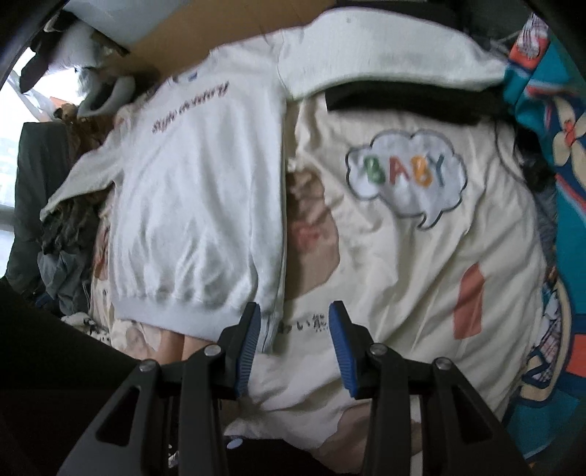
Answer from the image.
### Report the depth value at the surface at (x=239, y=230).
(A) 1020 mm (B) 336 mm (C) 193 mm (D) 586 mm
(B)

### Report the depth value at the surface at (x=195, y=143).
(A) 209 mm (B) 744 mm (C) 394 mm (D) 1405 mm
(C)

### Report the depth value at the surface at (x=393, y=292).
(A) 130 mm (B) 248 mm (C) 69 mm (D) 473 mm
(B)

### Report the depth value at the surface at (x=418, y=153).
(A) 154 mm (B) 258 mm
(B)

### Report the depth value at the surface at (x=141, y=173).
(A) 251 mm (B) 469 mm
(B)

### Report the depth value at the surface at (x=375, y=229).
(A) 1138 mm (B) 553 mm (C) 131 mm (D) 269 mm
(D)

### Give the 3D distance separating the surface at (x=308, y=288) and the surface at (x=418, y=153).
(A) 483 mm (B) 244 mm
(B)

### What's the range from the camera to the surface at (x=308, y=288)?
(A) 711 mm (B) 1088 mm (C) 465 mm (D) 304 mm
(D)

